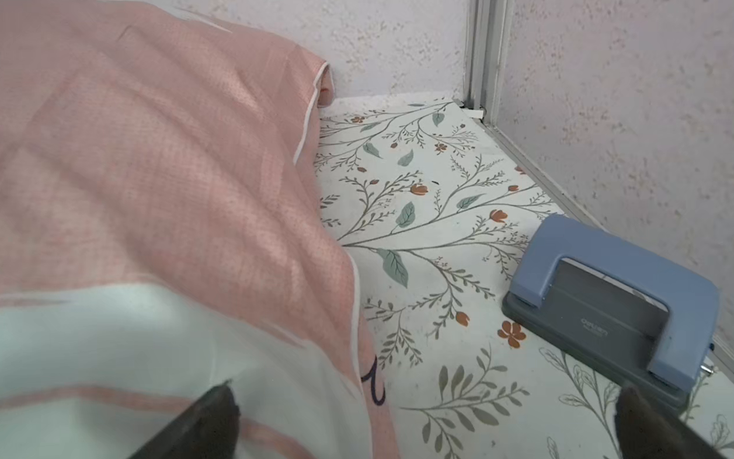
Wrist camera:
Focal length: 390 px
(1) If you measured straight from pixel [483, 344] to pixel [377, 229] with a ruler, what would you get (m)?
Solution: 0.120 m
(2) please estimate depth for pixel [609, 209]
Report lengths in m.
Solution: 0.344 m
(3) What is the depth separation between pixel [377, 229] and pixel [206, 3], the farther of the two (m)?
Solution: 0.098 m
(4) Estimate the distance from the camera to pixel [585, 139]. Report lengths in m.
Solution: 0.353 m
